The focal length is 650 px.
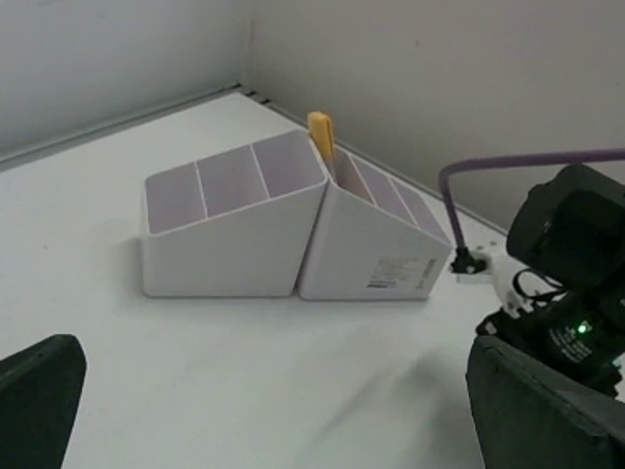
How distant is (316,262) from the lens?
1.933 ft

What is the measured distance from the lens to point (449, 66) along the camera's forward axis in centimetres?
85.5

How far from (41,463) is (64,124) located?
747mm

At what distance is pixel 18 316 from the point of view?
51.8cm

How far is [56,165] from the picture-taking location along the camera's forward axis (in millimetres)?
705

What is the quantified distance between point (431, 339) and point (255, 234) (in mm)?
201

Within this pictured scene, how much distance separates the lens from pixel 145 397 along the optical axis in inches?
19.01

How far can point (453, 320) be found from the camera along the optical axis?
2.128 feet

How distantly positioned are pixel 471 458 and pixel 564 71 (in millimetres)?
489

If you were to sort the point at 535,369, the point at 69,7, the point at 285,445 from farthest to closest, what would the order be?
the point at 69,7
the point at 285,445
the point at 535,369

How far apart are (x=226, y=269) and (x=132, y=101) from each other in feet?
1.34

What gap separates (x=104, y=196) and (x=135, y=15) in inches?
10.71

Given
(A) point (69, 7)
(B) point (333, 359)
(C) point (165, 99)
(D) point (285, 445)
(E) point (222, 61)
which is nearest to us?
(D) point (285, 445)

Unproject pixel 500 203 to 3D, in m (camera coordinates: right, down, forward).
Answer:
(0.256, -0.042, 0.887)

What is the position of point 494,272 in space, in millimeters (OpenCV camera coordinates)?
(143, 30, 509)

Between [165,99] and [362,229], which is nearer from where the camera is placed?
[362,229]

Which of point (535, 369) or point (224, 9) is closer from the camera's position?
point (535, 369)

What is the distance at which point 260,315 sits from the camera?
0.59 meters

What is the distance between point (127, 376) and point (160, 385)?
0.089ft

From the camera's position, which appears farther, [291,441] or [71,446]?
[291,441]

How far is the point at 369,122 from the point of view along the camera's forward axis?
953mm

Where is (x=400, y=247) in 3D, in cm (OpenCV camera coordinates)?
(8.2, 1.3, 60.3)

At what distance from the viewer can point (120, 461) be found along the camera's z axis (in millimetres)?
435
